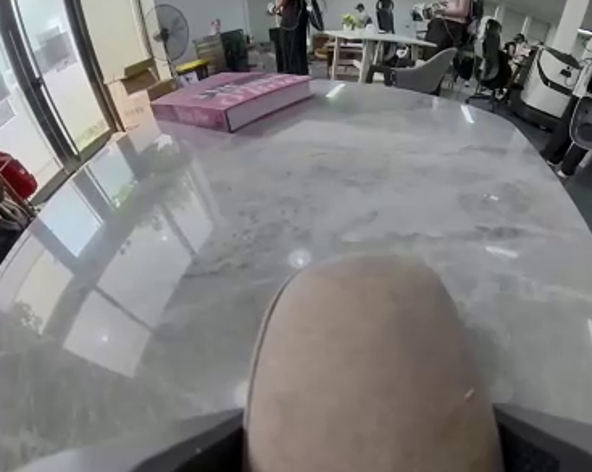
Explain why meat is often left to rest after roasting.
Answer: Resting lets the juices settle back through the meat so that fewer run out when it is cut.
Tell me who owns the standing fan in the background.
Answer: I can't tell who owns the fan from a photo.
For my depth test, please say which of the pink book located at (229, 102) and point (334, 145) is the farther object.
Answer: pink book located at (229, 102)
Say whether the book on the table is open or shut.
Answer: The book is shut.
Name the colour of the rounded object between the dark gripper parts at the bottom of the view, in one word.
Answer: Beige
